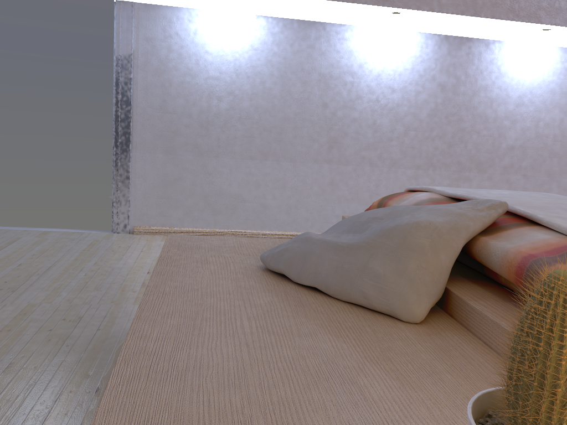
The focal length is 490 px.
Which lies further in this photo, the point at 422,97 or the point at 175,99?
the point at 422,97

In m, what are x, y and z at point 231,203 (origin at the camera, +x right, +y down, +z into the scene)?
(-0.32, -0.06, 2.98)

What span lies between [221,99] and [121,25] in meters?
0.67

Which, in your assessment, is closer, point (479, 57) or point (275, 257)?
point (275, 257)

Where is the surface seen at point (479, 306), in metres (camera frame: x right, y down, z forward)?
(0.38, 0.18, 0.94)

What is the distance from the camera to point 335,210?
3.08 m

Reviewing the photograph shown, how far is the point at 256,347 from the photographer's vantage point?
0.82m

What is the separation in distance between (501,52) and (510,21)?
27 cm

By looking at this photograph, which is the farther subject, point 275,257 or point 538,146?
point 538,146

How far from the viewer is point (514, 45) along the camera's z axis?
3.06 m

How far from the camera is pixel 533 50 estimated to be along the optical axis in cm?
308

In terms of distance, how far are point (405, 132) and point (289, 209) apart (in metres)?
0.86

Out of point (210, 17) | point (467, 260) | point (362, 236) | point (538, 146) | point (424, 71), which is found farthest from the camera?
point (538, 146)

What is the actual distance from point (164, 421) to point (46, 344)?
3.33 ft

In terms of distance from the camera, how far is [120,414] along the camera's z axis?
0.61 meters

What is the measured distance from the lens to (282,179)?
3.00m

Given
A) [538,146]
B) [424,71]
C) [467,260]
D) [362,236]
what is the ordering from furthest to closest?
[538,146], [424,71], [467,260], [362,236]

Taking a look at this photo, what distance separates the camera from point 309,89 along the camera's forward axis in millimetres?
2928

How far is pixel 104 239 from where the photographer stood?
2.75 m

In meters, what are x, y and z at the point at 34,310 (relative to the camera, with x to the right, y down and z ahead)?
(-0.86, 0.34, 1.69)

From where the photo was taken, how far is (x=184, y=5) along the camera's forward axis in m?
2.75

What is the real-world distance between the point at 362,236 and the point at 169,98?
2.02 metres

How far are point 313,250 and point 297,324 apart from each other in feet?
0.89
